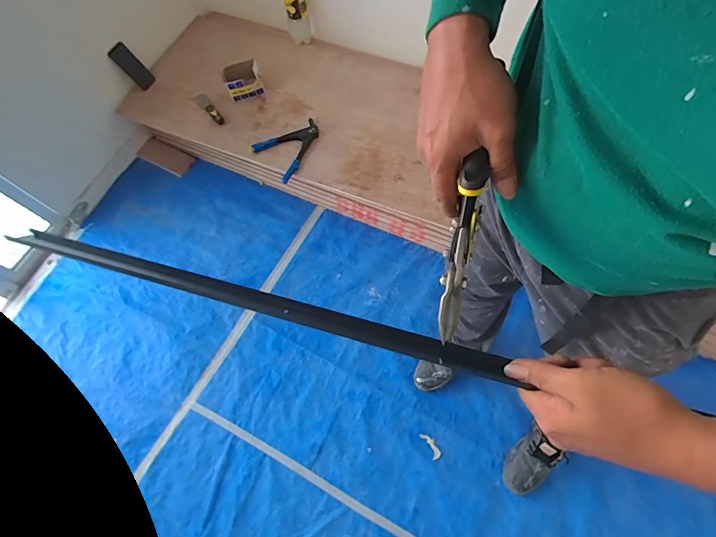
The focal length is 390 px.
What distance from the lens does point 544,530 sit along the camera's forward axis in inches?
43.34

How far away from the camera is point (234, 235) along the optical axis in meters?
1.557

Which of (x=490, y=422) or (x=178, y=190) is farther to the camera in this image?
(x=178, y=190)

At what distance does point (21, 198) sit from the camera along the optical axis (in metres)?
1.521

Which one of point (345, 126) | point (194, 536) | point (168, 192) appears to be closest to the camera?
point (194, 536)

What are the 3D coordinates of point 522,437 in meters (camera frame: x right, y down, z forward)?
(0.506, 0.520, 1.182)

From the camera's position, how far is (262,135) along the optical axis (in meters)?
1.423

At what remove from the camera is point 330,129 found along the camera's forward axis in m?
1.444

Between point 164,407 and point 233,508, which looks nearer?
point 233,508

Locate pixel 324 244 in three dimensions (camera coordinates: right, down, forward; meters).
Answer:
(-0.132, -0.096, 1.525)

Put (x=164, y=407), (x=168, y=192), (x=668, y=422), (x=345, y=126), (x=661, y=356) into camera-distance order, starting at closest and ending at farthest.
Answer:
(x=668, y=422), (x=661, y=356), (x=164, y=407), (x=345, y=126), (x=168, y=192)

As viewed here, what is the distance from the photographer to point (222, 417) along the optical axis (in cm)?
128.7

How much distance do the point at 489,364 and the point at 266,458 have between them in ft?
3.625

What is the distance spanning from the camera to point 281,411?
1.279m

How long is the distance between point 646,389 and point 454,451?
1057 millimetres

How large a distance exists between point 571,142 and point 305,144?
123.9 cm

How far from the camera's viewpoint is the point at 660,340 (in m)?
0.520

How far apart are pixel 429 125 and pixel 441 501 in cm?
116.3

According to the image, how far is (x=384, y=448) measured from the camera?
1207 mm

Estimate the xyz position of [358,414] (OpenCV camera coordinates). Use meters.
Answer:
(0.002, 0.474, 1.252)

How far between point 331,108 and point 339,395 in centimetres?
105.9

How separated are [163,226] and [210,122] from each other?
1.554 ft
